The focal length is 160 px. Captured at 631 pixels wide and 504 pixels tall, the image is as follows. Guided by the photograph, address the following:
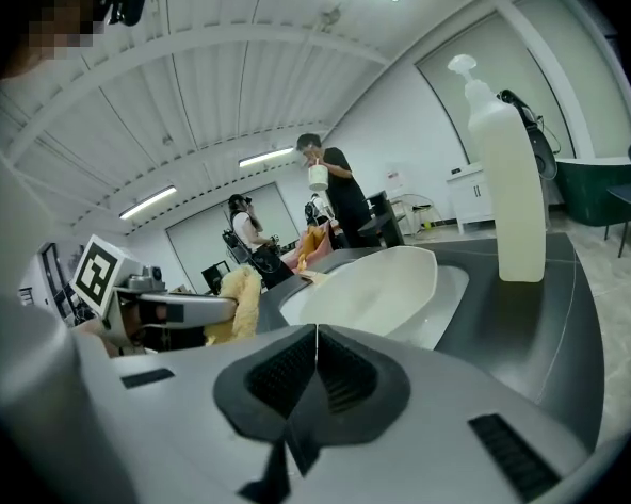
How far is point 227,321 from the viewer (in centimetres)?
15.6

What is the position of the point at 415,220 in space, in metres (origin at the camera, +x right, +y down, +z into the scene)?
(1.796, -0.573, 2.584)

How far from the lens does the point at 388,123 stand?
92.72 inches

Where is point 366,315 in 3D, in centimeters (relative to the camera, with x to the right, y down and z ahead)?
(12.2, 15.5, 36.4)

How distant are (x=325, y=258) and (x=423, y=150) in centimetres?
281.5

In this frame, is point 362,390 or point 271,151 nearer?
point 362,390

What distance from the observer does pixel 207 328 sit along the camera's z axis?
148 millimetres

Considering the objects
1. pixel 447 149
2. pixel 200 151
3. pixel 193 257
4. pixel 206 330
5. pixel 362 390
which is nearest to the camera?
pixel 362 390

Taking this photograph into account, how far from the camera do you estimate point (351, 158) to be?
342.2cm

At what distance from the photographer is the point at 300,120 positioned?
2.93m

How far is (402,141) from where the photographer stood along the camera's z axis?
2333 mm

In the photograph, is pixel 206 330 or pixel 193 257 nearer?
pixel 206 330

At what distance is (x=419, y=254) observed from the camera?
1.030 feet

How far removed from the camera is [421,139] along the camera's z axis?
80.71 inches

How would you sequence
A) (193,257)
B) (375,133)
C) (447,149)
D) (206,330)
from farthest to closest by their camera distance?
(193,257) → (375,133) → (447,149) → (206,330)

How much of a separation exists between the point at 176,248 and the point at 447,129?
6.24 m

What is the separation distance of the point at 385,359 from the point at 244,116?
10.681 ft

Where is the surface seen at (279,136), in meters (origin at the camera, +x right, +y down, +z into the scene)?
(-0.760, -2.412, 2.899)

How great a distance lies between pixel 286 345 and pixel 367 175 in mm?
3827

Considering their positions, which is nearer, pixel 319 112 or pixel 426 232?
pixel 426 232

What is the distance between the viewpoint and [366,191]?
3480 millimetres

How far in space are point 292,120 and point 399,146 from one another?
2.24m

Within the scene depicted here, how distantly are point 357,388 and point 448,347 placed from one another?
0.15m
